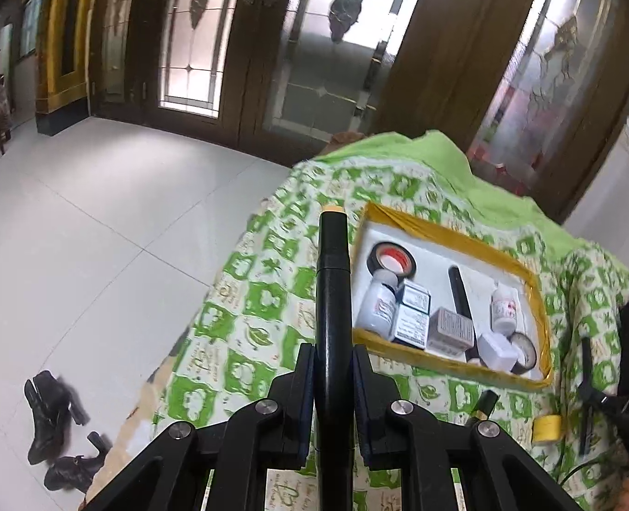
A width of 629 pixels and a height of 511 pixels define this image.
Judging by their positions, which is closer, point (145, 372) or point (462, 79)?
point (145, 372)

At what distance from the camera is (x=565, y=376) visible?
0.850 ft

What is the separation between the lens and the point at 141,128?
1.510 m

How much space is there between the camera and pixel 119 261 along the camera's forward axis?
31.60 inches

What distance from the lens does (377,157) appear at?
43.8 cm

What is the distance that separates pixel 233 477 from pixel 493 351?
302mm

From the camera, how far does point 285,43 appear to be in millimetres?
1010

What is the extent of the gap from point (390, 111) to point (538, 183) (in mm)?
729

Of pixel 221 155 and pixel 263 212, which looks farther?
pixel 221 155

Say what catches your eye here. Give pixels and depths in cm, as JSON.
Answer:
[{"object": "red-centred tape roll", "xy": [393, 259], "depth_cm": 33.9}, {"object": "dark tube", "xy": [485, 405], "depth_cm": 22.7}, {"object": "yellow roll", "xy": [546, 428], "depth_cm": 20.3}, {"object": "yellow-edged tray", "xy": [451, 231], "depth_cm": 35.7}, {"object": "green-patterned cloth", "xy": [261, 301], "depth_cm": 26.3}]

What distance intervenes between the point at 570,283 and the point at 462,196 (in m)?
0.262

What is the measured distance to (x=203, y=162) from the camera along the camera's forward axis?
1.311 meters

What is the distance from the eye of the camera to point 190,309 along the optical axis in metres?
0.758

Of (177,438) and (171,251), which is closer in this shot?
(177,438)

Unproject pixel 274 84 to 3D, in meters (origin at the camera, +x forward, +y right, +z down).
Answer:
(1.158, -0.197, -0.807)

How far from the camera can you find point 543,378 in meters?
0.248

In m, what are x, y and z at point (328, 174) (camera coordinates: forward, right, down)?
(0.448, 0.021, -0.132)

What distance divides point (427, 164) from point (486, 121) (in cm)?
80.3
